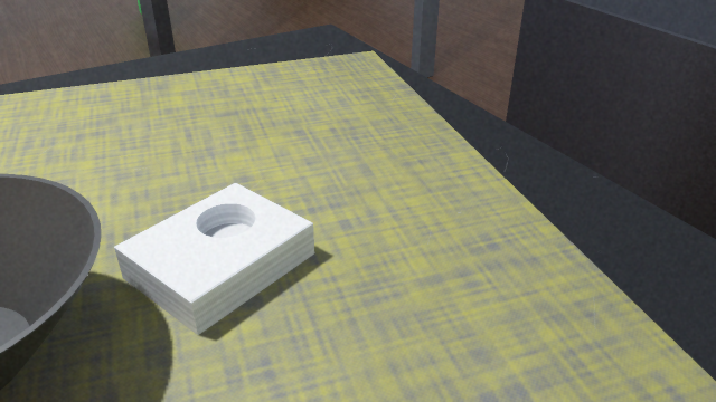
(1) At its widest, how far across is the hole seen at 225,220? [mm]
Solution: 25 millimetres.
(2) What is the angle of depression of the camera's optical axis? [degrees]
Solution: 34°.
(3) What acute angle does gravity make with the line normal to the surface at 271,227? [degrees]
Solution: 0°.
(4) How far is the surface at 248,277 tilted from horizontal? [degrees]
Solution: 90°.
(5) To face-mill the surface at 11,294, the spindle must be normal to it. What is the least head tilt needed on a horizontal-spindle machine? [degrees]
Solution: 40°.
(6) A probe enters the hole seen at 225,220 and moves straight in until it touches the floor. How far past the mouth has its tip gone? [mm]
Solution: 11 millimetres.
